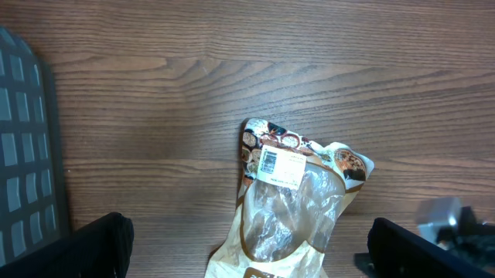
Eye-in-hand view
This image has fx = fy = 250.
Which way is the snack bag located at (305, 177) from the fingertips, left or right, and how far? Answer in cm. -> right by 6.1
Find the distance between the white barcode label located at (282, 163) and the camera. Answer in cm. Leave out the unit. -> 27.1
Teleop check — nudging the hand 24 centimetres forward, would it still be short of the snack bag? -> no
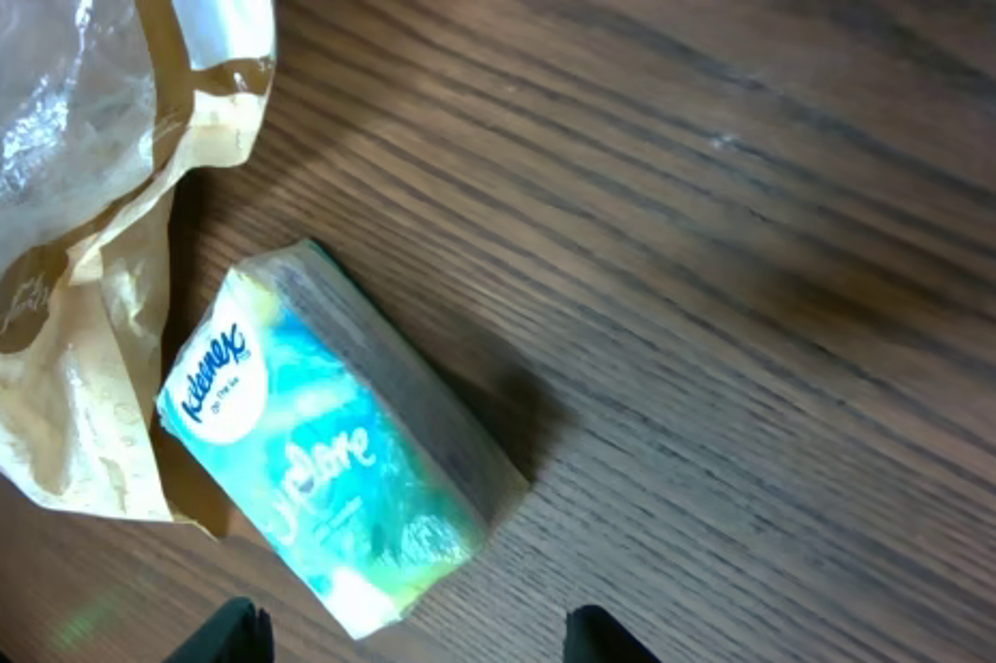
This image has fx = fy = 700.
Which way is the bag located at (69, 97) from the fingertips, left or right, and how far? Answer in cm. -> left by 5.4
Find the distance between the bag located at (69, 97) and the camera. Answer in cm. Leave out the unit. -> 10.3
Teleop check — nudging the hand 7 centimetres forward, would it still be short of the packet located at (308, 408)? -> no
